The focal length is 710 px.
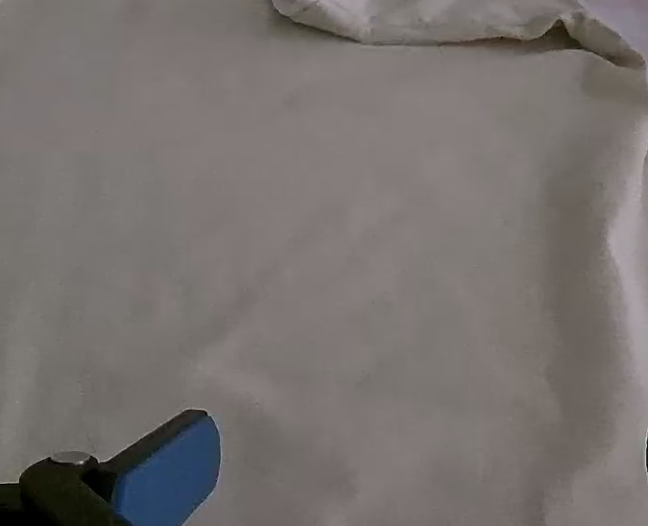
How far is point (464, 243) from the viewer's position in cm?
23.3

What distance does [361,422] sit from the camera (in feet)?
0.642

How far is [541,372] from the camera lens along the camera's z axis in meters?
0.201

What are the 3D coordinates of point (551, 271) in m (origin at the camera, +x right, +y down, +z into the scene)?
(0.072, 0.003, 0.222)

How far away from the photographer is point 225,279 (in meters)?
0.229

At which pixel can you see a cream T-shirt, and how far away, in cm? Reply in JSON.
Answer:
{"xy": [224, 185], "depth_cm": 25.5}

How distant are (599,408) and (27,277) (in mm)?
188

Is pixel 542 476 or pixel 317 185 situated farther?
pixel 317 185

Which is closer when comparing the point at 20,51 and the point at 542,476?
the point at 542,476

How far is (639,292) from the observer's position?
0.215 metres

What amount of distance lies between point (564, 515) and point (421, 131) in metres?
0.151

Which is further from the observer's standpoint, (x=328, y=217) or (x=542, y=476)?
(x=328, y=217)

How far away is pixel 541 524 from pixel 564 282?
3.13 inches

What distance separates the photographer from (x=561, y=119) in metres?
0.265

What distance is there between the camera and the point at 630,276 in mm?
218

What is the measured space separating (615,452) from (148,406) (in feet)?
0.437

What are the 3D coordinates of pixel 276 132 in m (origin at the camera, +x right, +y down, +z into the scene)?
(-0.018, -0.049, 0.272)

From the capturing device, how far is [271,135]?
271 millimetres
